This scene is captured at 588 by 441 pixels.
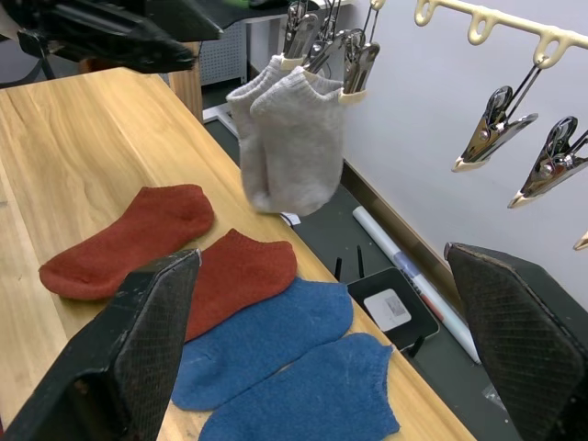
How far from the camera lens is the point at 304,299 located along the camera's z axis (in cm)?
34.0

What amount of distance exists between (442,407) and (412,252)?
0.941m

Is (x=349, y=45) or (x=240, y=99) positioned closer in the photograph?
(x=349, y=45)

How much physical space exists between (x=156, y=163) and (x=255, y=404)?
11.97 inches

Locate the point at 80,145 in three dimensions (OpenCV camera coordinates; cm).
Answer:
(-27.1, -9.5, 44.6)

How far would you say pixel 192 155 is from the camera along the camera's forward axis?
45.9 cm

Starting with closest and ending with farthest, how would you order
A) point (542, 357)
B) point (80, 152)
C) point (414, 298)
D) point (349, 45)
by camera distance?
point (542, 357) < point (349, 45) < point (80, 152) < point (414, 298)

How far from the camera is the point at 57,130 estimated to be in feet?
1.505

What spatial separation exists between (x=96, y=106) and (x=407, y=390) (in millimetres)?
522

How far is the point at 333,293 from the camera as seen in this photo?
34.8 centimetres

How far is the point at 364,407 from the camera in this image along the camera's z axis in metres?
0.284

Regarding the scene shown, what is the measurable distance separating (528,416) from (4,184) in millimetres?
495

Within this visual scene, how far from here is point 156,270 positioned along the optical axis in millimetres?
79

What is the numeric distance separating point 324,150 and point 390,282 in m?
0.845

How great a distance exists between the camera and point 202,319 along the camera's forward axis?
0.310 m

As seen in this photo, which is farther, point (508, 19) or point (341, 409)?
point (341, 409)

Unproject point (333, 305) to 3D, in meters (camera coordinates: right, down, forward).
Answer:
(0.036, 0.079, 0.340)

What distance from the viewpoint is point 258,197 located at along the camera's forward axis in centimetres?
39.3

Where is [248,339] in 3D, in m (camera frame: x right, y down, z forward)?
(-0.041, 0.102, 0.309)

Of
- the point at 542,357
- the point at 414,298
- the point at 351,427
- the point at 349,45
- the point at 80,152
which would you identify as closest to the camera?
the point at 542,357

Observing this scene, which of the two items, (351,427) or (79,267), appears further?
(79,267)

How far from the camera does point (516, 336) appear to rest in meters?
0.072
